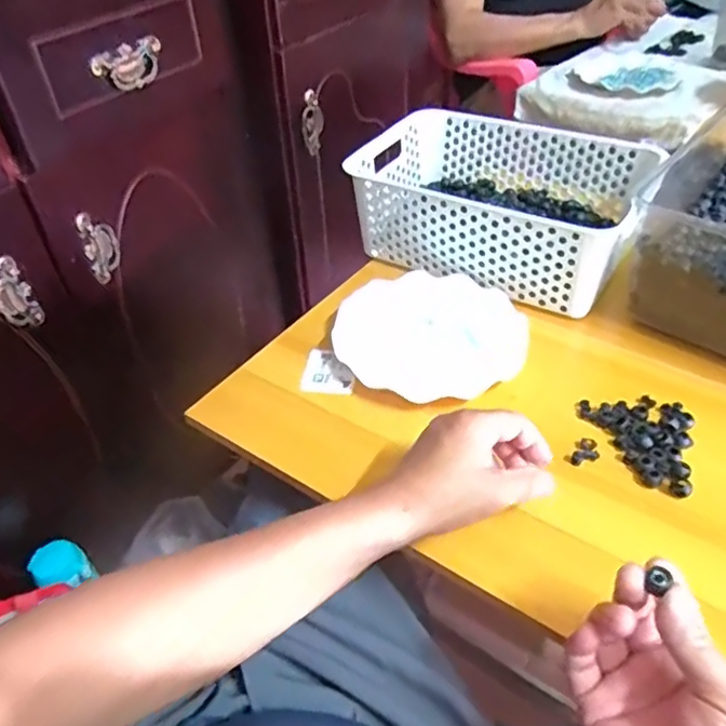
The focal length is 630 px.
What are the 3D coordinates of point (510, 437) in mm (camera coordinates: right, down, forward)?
(107, 54, 460)

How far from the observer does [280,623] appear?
0.39 m

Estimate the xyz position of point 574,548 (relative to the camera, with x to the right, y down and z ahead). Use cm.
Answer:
(15.9, 13.9, 47.5)

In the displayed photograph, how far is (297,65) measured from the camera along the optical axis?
0.86 meters

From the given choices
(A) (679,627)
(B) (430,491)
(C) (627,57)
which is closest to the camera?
(A) (679,627)

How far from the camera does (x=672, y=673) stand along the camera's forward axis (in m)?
0.34

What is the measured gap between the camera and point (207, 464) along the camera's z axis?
1065mm

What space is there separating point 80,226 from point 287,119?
0.34 meters

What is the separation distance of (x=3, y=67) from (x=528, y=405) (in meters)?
0.57

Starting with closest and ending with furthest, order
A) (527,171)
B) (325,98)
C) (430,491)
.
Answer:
(430,491)
(527,171)
(325,98)

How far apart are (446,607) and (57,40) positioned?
0.79 meters

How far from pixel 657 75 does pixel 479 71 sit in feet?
1.11

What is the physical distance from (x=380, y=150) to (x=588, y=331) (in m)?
0.32

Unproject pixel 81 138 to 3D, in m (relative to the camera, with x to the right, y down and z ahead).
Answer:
(-0.298, -0.237, 0.669)

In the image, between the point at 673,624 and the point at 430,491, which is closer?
the point at 673,624

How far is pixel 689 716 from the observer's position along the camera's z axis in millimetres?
314

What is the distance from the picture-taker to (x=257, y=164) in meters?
0.93

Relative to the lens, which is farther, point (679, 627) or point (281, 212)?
point (281, 212)

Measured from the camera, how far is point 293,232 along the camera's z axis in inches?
39.07

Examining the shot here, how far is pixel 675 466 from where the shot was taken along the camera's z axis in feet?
1.64

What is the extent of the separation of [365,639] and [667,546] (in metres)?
0.23

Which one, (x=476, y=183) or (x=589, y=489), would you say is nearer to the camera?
(x=589, y=489)

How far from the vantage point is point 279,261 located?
1006 mm
